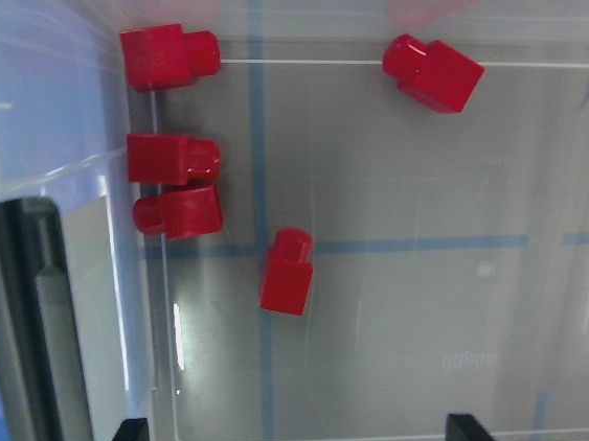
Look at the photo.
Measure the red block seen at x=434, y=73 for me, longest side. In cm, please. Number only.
5.9

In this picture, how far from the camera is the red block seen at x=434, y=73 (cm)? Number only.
30.1

